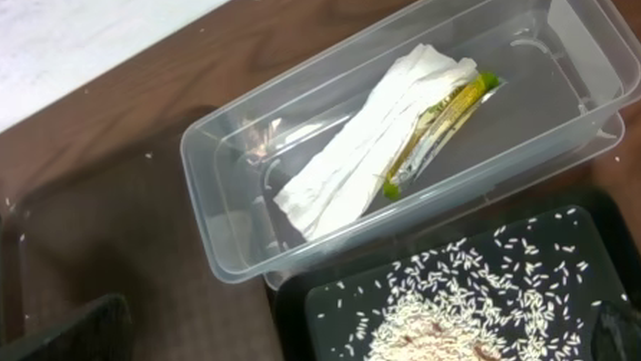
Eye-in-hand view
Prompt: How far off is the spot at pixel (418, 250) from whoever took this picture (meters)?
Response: 0.387 meters

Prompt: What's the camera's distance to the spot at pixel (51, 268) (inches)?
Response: 20.8 inches

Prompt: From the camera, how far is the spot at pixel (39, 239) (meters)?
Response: 0.545 meters

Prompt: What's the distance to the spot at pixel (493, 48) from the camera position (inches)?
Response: 15.4 inches

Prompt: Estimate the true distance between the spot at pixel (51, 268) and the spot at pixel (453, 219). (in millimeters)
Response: 432 millimeters

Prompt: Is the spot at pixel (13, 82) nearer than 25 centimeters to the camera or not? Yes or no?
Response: no

